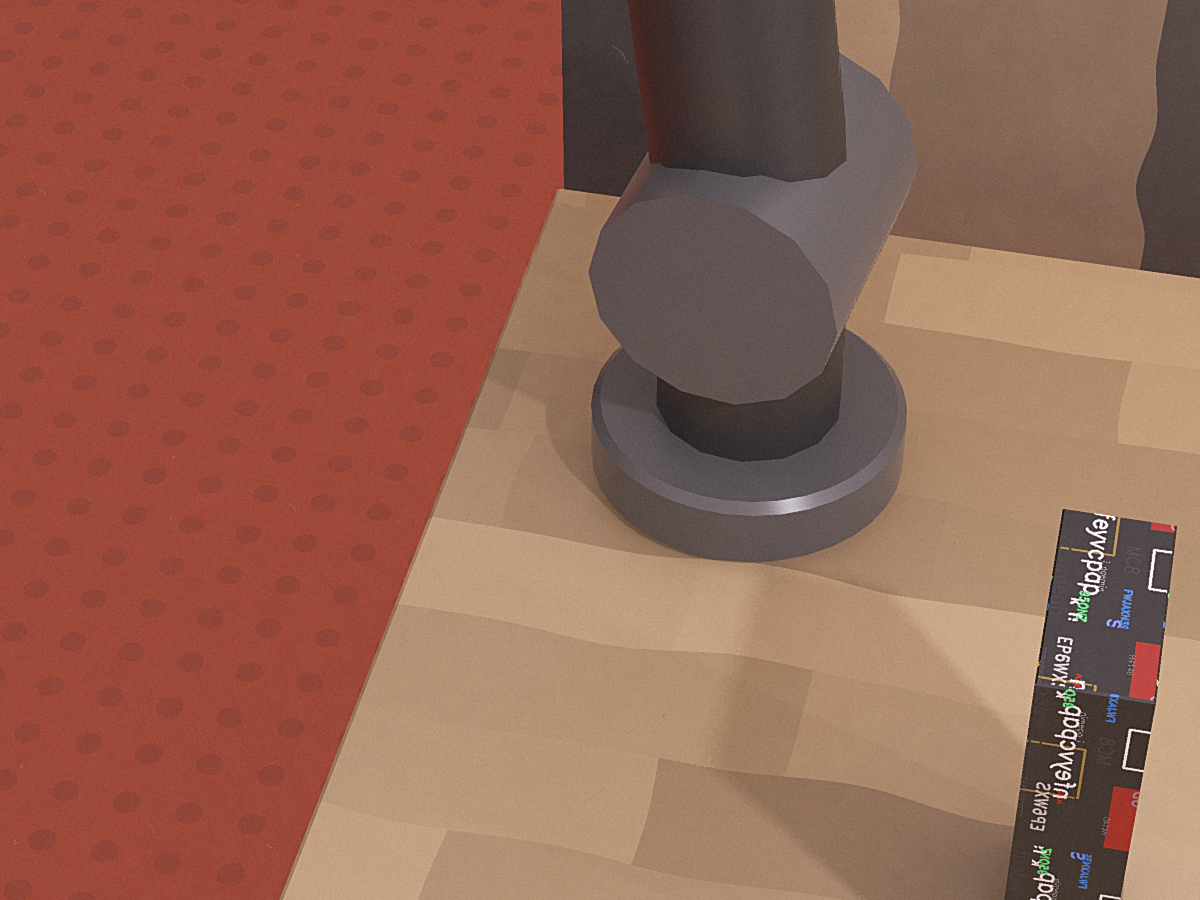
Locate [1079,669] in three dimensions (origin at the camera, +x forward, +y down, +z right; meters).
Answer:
(0.976, 0.072, 0.156)

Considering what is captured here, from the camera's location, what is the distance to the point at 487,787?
46.15 inches

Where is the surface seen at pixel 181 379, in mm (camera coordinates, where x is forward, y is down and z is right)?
(2654, -62, -371)

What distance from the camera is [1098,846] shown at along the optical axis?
1018 millimetres

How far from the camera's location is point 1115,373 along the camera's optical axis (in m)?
1.350

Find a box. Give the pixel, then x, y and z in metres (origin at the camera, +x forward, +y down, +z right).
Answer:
(1091, 708), at (0.974, 0.084, 0.160)

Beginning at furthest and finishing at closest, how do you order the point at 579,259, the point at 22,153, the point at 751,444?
the point at 22,153 > the point at 579,259 > the point at 751,444

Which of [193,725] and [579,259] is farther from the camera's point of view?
[193,725]

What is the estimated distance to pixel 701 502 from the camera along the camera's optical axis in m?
1.242

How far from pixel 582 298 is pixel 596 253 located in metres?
0.204

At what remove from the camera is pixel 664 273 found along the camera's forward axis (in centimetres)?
118.0

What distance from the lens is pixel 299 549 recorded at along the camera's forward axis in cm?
249.7

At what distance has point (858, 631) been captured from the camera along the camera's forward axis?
123.3 centimetres

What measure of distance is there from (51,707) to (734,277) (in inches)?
52.11

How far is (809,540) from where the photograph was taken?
1255 mm

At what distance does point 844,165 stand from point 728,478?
147 mm

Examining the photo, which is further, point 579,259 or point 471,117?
point 471,117

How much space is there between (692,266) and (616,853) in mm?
230
